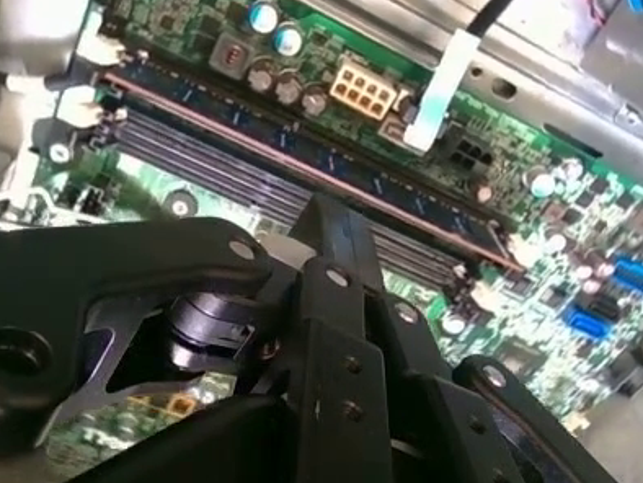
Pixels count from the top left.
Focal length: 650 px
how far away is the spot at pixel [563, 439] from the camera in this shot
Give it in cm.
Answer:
10.6
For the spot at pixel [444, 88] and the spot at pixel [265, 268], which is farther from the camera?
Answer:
spot at pixel [444, 88]
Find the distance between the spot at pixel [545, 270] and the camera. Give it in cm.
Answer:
24.2
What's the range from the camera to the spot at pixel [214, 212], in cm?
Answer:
22.7
